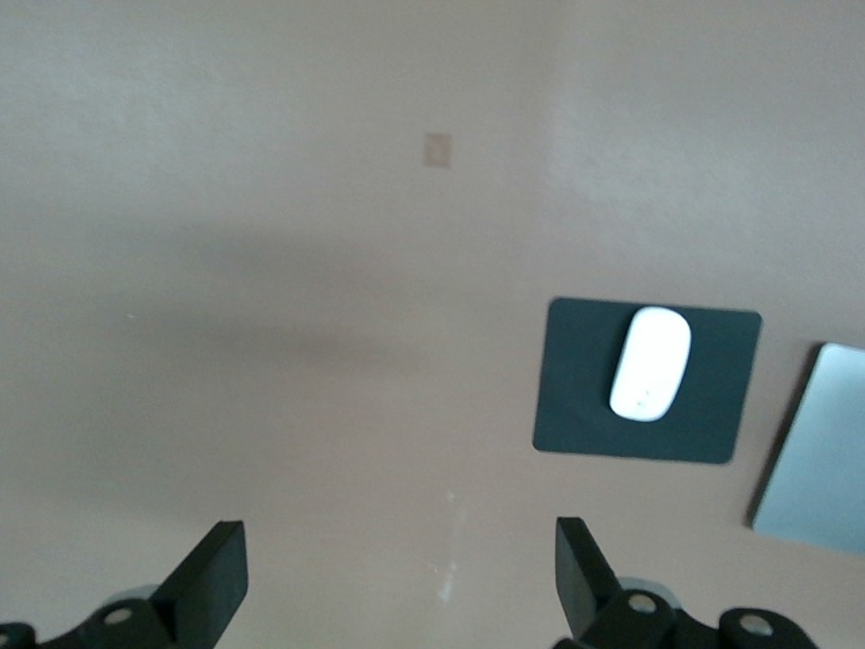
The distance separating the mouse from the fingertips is 0.40 meters.
